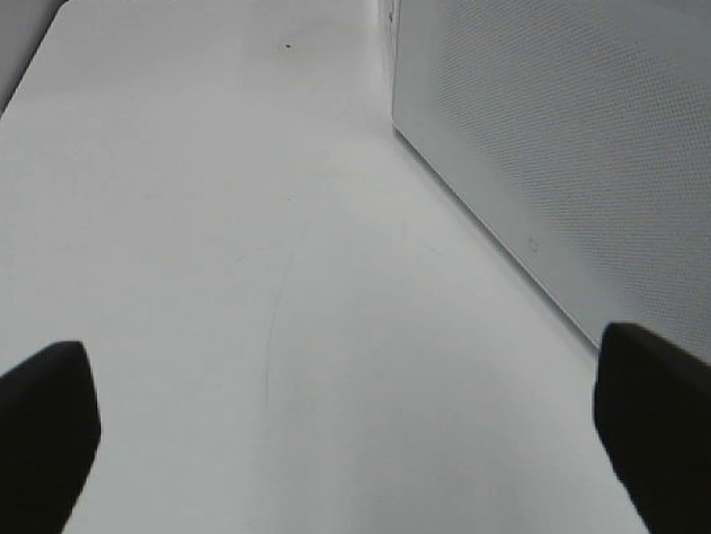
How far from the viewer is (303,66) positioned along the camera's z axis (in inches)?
24.04

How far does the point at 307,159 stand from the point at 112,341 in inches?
8.30

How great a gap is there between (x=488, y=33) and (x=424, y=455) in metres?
0.248

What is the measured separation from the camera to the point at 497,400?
0.401 metres

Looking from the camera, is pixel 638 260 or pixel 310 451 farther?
pixel 310 451

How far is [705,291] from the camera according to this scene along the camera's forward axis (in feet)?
1.010

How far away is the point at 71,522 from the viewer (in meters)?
0.354

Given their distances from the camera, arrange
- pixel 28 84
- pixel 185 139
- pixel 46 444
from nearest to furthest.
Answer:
pixel 46 444
pixel 185 139
pixel 28 84

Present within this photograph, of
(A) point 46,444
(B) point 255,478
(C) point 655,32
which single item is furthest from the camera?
(B) point 255,478

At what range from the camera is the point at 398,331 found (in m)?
0.430

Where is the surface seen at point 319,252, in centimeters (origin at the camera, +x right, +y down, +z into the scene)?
(-2.6, -1.1, 47.0)

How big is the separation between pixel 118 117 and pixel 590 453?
0.453m

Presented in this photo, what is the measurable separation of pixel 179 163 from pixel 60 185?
3.61 inches

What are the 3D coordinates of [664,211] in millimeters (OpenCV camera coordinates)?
(147, -26, 311)

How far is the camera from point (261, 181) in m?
0.514

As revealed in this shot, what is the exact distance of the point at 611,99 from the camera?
1.024 feet

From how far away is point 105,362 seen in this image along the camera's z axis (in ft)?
1.355

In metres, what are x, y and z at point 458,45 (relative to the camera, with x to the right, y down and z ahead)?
(0.065, -0.141, 0.408)

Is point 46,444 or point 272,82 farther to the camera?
point 272,82

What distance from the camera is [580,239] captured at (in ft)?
1.237

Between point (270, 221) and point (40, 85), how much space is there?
0.278 meters

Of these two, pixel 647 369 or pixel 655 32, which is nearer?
pixel 647 369

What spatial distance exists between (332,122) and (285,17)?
175 mm
